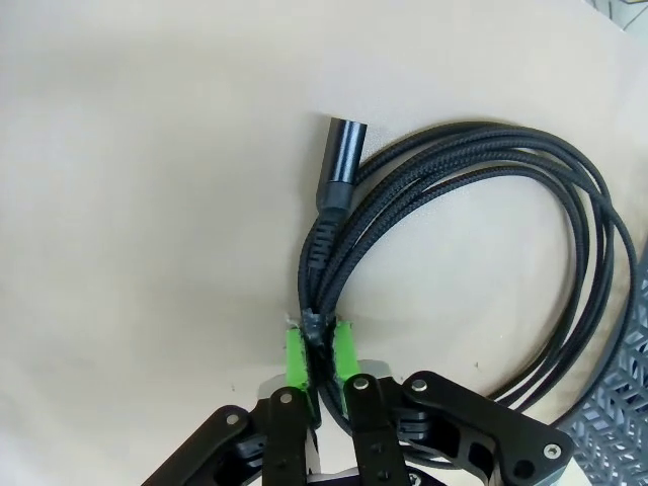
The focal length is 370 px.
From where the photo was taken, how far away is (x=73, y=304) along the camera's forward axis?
0.136m

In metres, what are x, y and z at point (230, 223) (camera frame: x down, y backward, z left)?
(-0.009, -0.135, 0.035)

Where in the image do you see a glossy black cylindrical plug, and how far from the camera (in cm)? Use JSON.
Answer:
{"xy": [339, 162], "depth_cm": 12.3}

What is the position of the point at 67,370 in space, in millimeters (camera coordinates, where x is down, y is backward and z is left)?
(62, -146, 130)

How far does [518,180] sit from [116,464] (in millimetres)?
272

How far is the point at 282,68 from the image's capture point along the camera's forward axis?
118mm

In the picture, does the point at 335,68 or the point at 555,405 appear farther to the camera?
the point at 555,405

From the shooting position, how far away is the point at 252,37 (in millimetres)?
112

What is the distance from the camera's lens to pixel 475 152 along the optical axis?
0.131 m

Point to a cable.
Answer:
(476, 233)

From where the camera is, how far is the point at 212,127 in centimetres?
12.1

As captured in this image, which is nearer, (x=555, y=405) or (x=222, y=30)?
(x=222, y=30)

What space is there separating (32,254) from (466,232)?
191 millimetres

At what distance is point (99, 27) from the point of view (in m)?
0.100

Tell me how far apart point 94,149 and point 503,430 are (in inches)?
6.36

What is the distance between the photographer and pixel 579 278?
167mm

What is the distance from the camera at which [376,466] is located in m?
0.072

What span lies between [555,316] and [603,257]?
4.4 centimetres

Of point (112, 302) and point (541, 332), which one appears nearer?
point (112, 302)
